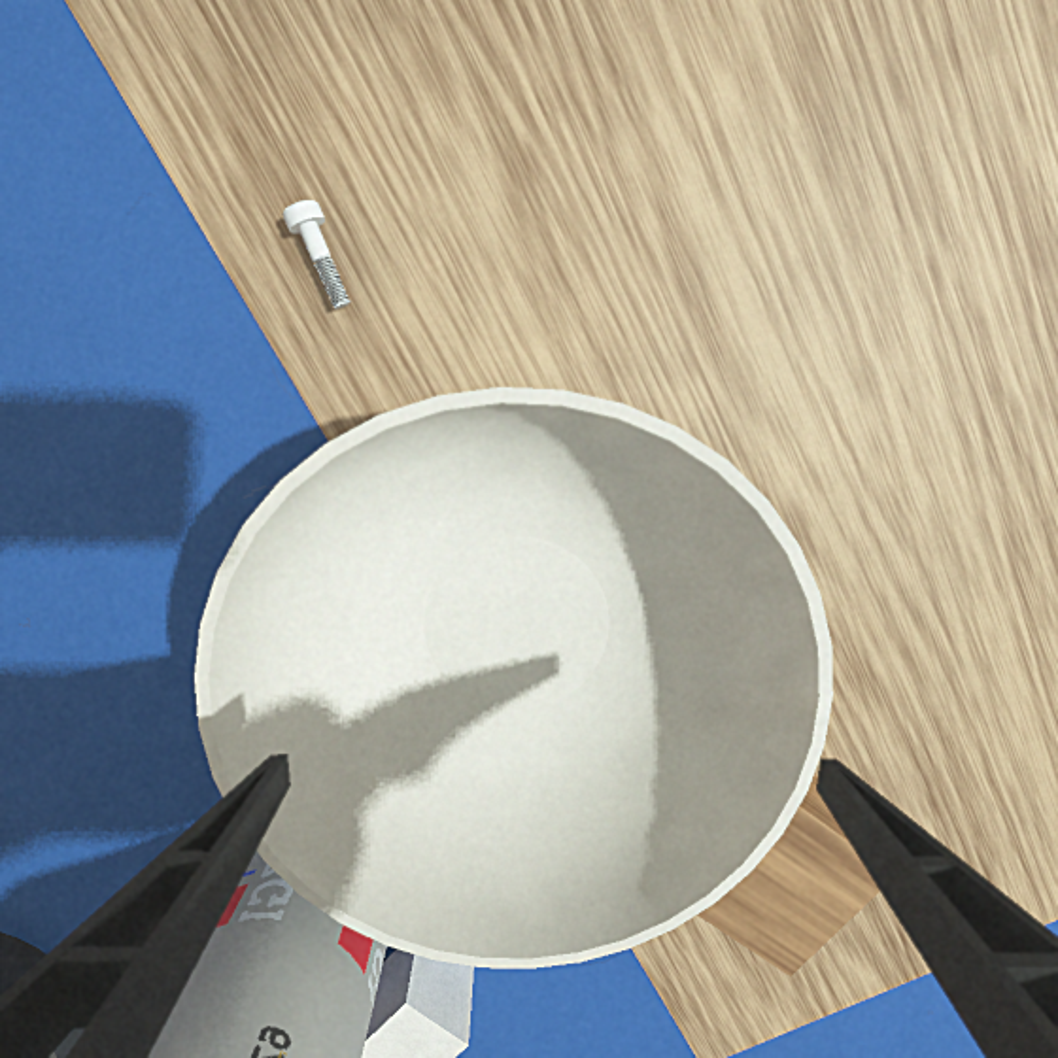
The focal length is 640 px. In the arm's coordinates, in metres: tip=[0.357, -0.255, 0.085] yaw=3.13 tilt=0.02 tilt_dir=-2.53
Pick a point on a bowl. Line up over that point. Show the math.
Bowl: pixel (516, 677)
Going straight down, the gripper lands at: (539, 620)
Gap right in the image ≈ -0.006 m
Gap up in the image ≈ -0.018 m
Image right, in the arm's axes = (cos(yaw), sin(yaw)) = (cos(3.13), sin(3.13)) = (-1.000, 0.012)
Image up, in the arm's axes = (-sin(yaw), cos(yaw)) = (-0.012, -1.000)
Move = gap right × image right + gap up × image up = -0.006 × (-1.000, 0.012) + (-0.018) × (-0.012, -1.000) = (0.006, 0.018) m
New position = tip + move = (0.357, -0.255) + (0.006, 0.018) = (0.363, -0.237) m
Length of the move = √(0.006² + 0.018²) = 0.019 m
Lined up to begin with (within 0.02 m)? 0.019 < 0.02, so yes
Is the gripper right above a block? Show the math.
Block: pixel (420, 1009)
Going straight down, the gripper lands at: (539, 620)
Gap right in the image ≈ -0.036 m
Gap up in the image ≈ -0.120 m
Image right, in the arm's axes = (cos(yaw), sin(yaw)) = (cos(3.13), sin(3.13)) = (-1.000, 0.012)
Image up, in the arm's axes = (-sin(yaw), cos(yaw)) = (-0.012, -1.000)
Move = gap right × image right + gap up × image up = -0.036 × (-1.000, 0.012) + (-0.120) × (-0.012, -1.000) = (0.037, 0.120) m
New position = tip + move = (0.357, -0.255) + (0.037, 0.120) = (0.394, -0.135) m
Length of the move = √(0.037² + 0.120²) = 0.126 m
Lined up (within 0.02 m)? 0.126 ≥ 0.02, so no
